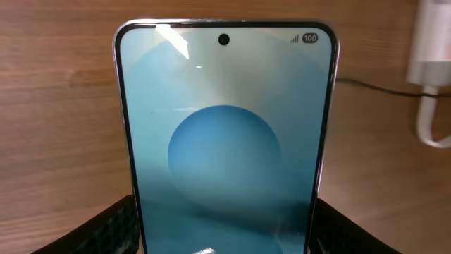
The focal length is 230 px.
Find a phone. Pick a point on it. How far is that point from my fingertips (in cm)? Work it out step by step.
Where the fingertips would meet: pixel (223, 208), depth ≈ 9.5 cm
Phone: pixel (226, 80), depth ≈ 7.5 cm
Ahead = object depth - fingertip depth = 7.5 - 9.5 = -2.0 cm
Right of the fingertips ≈ 0.1 cm
Down from the fingertips ≈ -4.9 cm
Total distance = sqrt(ahead^2 + right^2 + down^2) = sqrt((-2.0)^2 + 0.1^2 + (-4.9)^2) = 5.3 cm
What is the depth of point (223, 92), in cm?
7.6
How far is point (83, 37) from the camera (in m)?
0.197
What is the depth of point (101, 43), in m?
0.202
